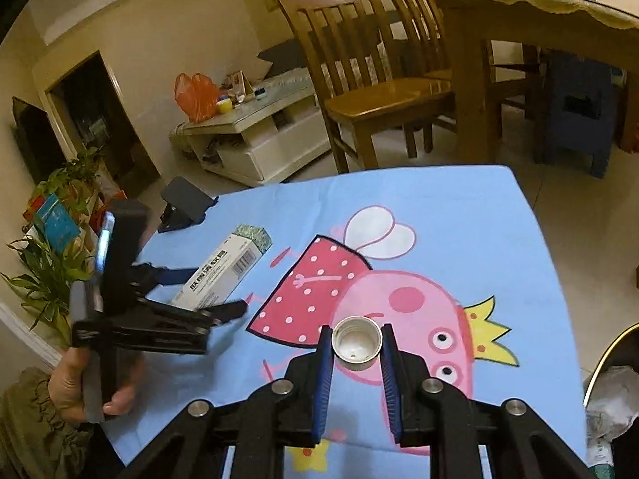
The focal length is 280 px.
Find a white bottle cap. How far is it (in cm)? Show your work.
Pixel: (356, 343)
Edges: (357, 315), (357, 365)
Size in pixels = 365 - 315 = 50 px
Real size ≈ 2.2 cm
Distance from the camera = focal length * real size / size in pixels = 280 * 2.2 / 50 = 12.3 cm
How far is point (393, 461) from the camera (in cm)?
13.7
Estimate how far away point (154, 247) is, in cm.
41.9
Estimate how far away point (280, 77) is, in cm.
228.8
